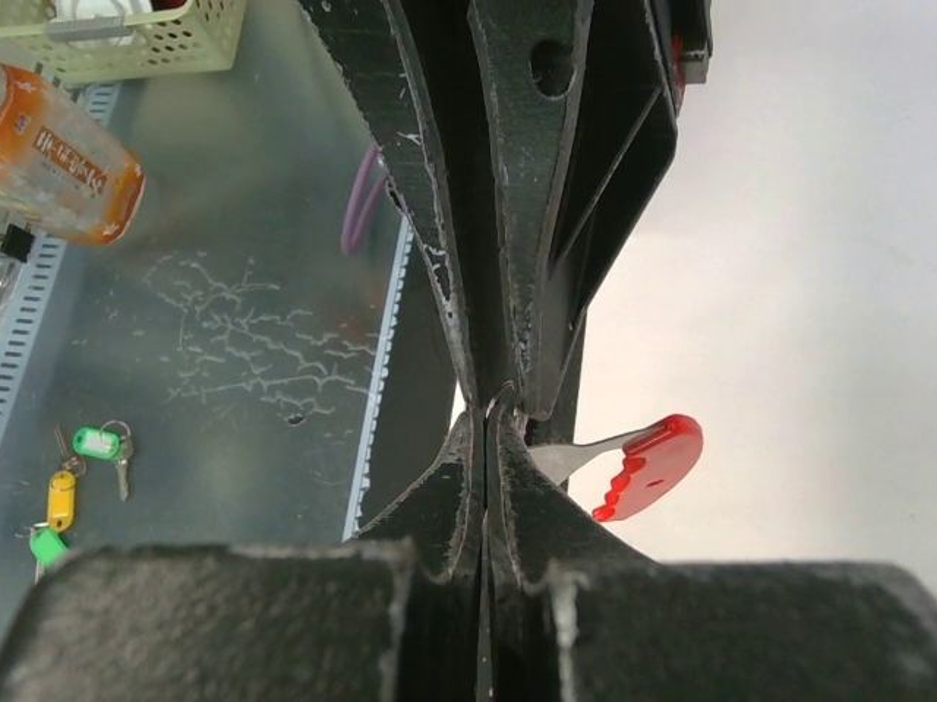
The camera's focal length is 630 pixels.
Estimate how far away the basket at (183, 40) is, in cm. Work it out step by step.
True size ≈ 20.1 cm
Edges: (13, 41), (237, 41)
Apparent size = 237 − 13 = 224 px
Distance from the camera = focal length × true size ÷ apparent size = 630 × 20.1 ÷ 224 = 56.5 cm
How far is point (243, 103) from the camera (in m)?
0.613
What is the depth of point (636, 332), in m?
0.489
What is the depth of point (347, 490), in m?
0.486
